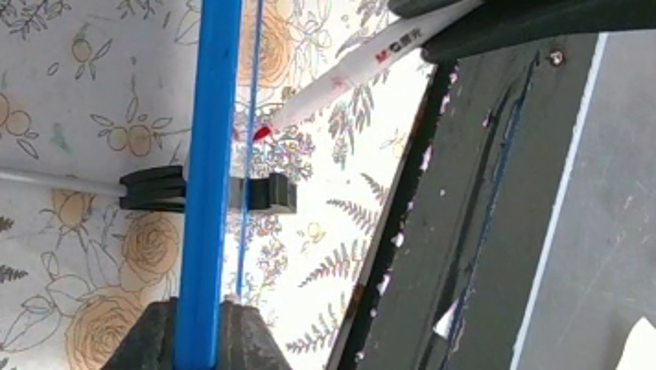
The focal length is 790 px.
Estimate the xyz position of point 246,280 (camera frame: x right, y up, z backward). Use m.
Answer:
(-0.037, -0.043, -0.348)

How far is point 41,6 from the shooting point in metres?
0.285

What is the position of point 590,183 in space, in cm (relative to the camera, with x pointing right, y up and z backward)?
(17.1, 0.0, -55.4)

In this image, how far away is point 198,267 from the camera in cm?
10.9

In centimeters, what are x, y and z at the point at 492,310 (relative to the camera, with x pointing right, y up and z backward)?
(9.3, -7.3, -47.3)

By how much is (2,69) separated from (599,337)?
435mm

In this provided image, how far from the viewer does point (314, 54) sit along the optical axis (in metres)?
0.383

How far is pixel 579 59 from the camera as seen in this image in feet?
1.796

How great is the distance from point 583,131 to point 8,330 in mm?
404

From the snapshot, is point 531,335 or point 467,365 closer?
point 467,365

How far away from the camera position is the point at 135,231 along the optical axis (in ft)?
1.014

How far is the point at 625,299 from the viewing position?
58.2 centimetres

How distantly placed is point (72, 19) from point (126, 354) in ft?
0.712

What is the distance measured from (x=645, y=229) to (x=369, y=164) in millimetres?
291

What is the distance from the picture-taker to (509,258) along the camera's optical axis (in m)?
0.486

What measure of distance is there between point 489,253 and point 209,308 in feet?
1.244

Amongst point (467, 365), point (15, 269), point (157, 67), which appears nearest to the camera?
point (15, 269)

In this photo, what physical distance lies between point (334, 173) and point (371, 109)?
0.043 metres

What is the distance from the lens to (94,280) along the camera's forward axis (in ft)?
0.967

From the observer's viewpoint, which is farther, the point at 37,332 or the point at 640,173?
the point at 640,173

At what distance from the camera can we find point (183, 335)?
0.112 meters

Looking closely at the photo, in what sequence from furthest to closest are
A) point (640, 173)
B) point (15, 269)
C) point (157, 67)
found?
point (640, 173) > point (157, 67) > point (15, 269)
